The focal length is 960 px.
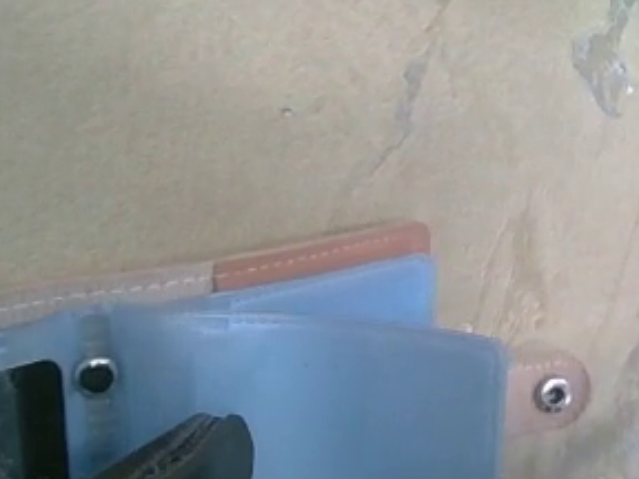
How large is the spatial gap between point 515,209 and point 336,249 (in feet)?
0.211

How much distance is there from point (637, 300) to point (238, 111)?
6.93 inches

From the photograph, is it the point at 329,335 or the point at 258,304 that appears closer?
the point at 329,335

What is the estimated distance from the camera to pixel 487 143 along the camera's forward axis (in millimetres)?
228

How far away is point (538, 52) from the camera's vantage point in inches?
9.37

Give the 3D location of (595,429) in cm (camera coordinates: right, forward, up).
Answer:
(8.8, 29.2, -6.0)

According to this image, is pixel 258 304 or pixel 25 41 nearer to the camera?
pixel 25 41

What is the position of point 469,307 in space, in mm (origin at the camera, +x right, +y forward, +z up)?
(37, 233, -17)

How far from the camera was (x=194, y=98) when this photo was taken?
0.168m

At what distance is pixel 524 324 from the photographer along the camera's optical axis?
0.826 ft

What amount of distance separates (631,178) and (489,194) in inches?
2.95

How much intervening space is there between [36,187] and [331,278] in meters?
0.065

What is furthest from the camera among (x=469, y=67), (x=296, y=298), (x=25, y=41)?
(x=469, y=67)

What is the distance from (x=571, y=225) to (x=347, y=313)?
9.1 centimetres

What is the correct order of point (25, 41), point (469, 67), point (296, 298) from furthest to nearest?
point (469, 67)
point (296, 298)
point (25, 41)

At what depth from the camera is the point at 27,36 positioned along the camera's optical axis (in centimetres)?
14.7

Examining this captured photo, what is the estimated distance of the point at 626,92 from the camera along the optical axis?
10.80 inches

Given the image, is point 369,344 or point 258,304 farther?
point 258,304

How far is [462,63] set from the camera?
217 millimetres

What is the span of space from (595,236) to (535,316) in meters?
0.035

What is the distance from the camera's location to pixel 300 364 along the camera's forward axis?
0.153 metres

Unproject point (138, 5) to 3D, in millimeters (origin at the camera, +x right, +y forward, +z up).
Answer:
(-27, 158, 36)

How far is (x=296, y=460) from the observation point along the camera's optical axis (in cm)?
15.0
